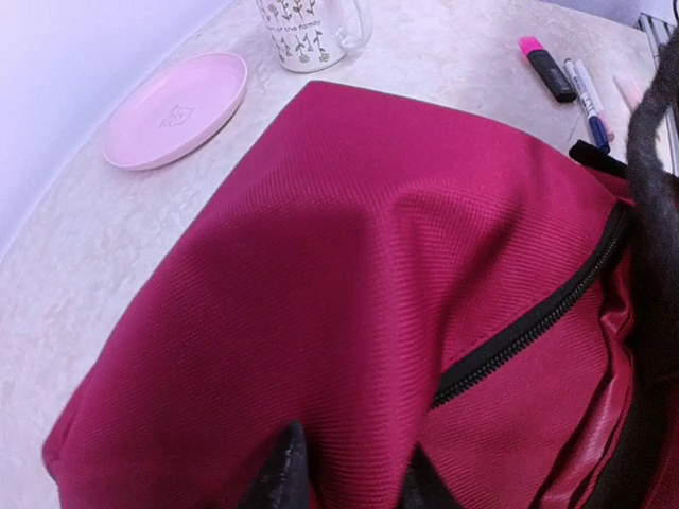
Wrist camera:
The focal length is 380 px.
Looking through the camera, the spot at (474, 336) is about 4.1 inches away.
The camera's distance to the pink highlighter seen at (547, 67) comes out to 12.1 inches.
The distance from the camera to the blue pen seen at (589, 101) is 11.2 inches.
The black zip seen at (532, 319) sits 4.1 inches from the camera.
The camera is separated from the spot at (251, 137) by 14.0 inches.
